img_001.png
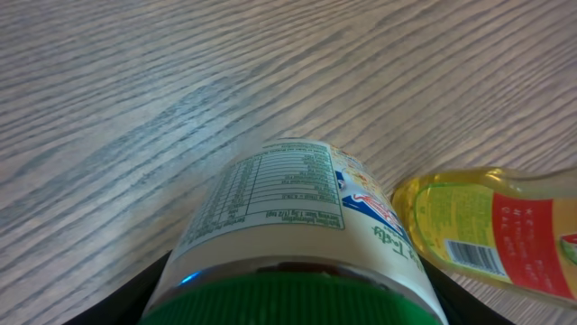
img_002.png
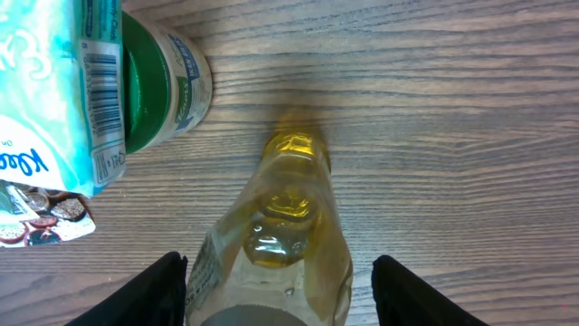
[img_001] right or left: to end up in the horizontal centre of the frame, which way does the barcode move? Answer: left
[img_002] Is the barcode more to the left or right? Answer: left
